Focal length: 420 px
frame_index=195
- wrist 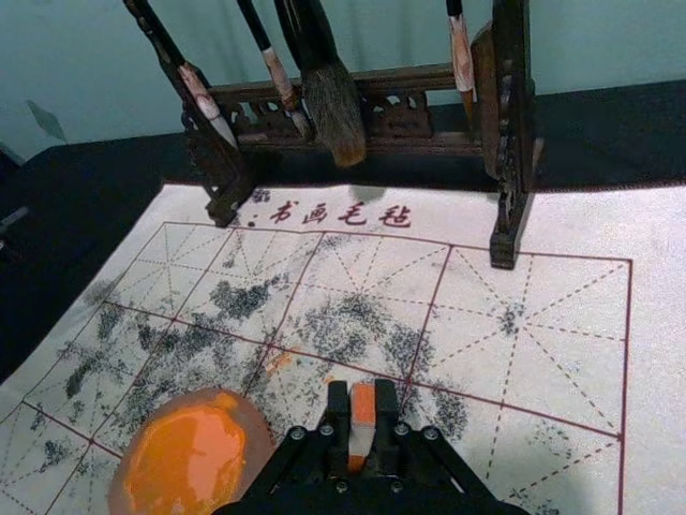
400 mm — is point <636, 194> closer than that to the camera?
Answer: Yes
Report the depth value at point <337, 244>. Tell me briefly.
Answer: Estimated at 317 mm.
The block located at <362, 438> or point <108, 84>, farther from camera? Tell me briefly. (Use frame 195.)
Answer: It would be point <108, 84>.
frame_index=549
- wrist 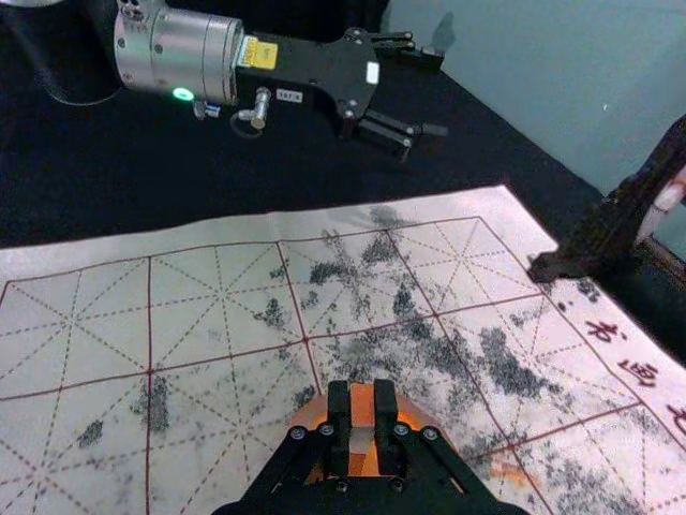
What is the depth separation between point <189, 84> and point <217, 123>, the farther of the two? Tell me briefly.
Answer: Roughly 205 mm.
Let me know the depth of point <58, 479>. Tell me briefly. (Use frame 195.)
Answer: It's roughly 278 mm from the lens.
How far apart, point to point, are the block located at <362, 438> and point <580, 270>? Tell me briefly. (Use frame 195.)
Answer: Just about 165 mm.
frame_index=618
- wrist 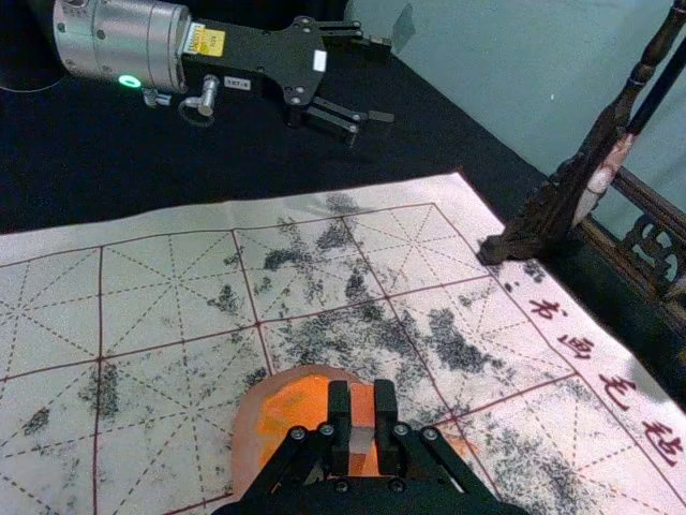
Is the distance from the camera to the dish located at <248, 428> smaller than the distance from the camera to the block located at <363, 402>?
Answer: No
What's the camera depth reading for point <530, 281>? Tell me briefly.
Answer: About 347 mm from the camera.
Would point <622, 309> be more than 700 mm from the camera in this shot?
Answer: No
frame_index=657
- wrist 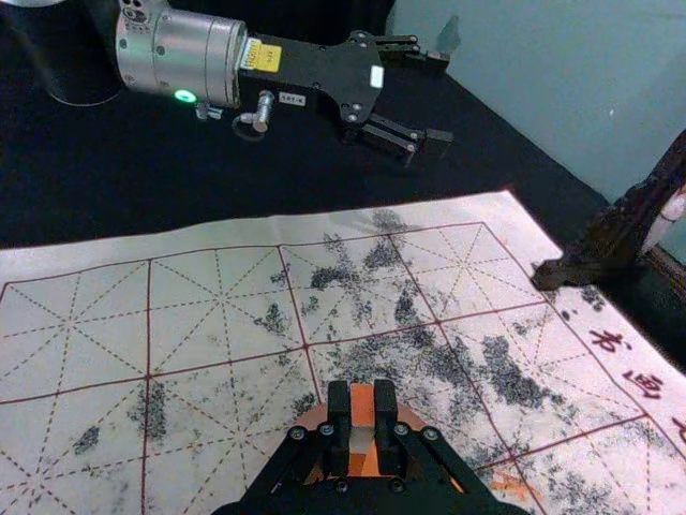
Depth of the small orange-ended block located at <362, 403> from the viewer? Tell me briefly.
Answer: Somewhere near 150 mm.
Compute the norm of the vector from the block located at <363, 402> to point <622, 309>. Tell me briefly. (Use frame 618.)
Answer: The distance is about 276 mm.
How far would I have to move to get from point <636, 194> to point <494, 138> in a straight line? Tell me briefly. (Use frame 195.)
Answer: It comes to 99 mm.
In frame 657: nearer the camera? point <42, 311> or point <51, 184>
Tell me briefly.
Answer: Should be point <42, 311>.
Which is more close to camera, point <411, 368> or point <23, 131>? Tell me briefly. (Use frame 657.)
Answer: Going with point <411, 368>.
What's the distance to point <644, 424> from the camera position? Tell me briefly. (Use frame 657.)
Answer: It's about 258 mm away.
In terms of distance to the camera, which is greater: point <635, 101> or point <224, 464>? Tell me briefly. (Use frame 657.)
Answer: Point <635, 101> is further.
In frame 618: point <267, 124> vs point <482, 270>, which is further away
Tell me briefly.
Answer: The farther one is point <267, 124>.
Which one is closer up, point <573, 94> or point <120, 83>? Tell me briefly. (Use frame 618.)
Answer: Point <120, 83>, I think.
